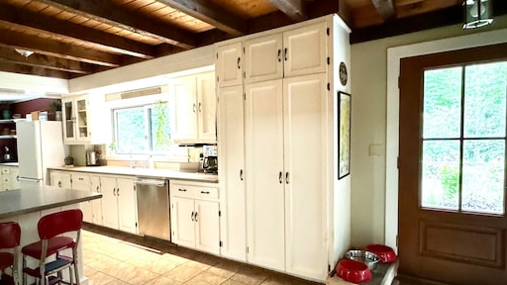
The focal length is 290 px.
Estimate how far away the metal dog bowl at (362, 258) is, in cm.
272.7
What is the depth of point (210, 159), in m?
3.812
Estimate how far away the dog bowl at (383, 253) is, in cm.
270.5
